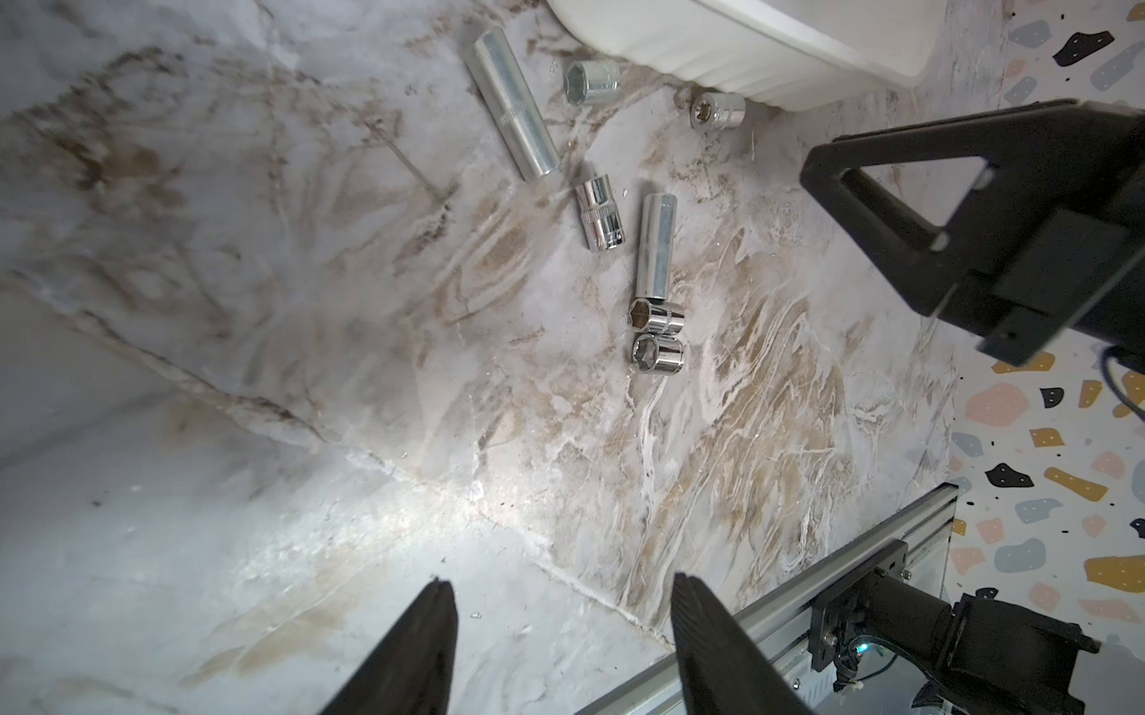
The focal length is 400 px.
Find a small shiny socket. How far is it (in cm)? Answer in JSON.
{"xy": [658, 353], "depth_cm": 20.1}
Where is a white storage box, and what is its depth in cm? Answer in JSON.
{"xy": [797, 55], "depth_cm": 16.1}
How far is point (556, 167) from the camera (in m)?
0.161
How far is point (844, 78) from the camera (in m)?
0.184
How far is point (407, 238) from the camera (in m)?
0.148
